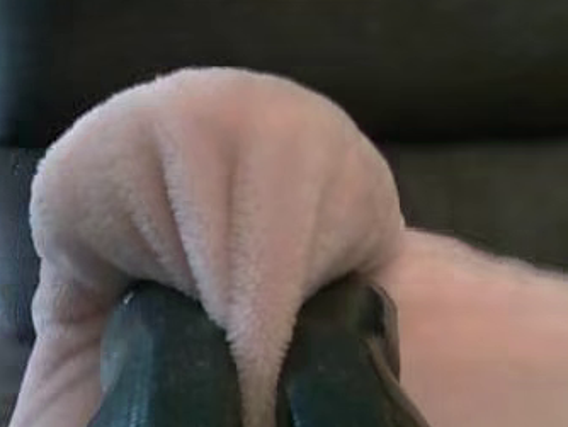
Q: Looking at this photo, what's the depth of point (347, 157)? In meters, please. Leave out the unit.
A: 0.093
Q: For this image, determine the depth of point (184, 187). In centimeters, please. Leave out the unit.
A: 7.8
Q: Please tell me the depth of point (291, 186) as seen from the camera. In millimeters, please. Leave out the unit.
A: 82
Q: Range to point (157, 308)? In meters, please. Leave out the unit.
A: 0.073
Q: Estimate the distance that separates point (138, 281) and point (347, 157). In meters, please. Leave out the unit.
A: 0.032
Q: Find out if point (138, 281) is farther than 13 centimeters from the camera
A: no
